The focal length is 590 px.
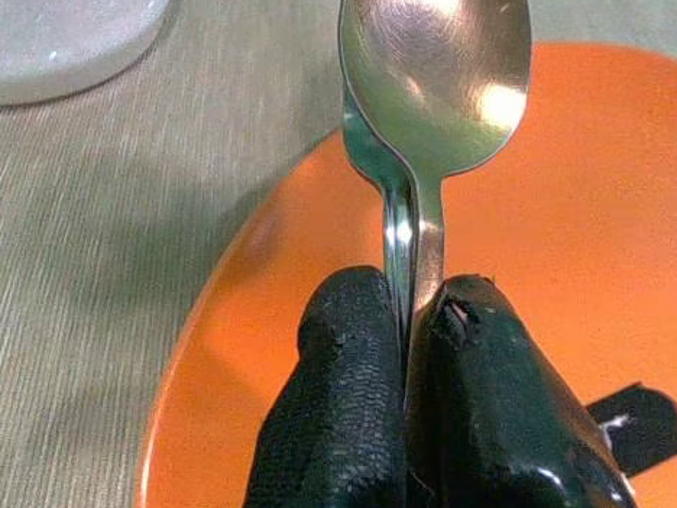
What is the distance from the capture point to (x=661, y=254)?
17.1cm

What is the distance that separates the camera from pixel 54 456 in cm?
13.5

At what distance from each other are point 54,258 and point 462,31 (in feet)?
0.413

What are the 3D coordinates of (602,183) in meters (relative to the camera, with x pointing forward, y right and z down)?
(0.185, 0.085, -0.023)

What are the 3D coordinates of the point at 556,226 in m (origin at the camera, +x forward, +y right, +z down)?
(0.174, 0.065, -0.008)

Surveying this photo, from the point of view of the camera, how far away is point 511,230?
0.561 feet

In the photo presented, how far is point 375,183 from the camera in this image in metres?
0.109

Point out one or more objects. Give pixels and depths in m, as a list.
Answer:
- fork (365, 149): 0.110 m
- spoon (437, 29): 0.112 m

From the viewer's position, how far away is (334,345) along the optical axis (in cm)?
7.4

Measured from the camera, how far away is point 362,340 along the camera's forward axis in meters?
0.075

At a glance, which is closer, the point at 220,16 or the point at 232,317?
the point at 232,317

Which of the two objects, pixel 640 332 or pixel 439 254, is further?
pixel 640 332

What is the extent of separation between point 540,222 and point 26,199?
0.506 ft

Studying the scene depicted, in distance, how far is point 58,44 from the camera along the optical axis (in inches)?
7.26

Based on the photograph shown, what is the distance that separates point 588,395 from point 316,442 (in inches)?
4.14

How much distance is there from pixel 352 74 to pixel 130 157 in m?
0.111

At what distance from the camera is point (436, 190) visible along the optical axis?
10.5cm

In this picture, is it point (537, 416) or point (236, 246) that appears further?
point (236, 246)
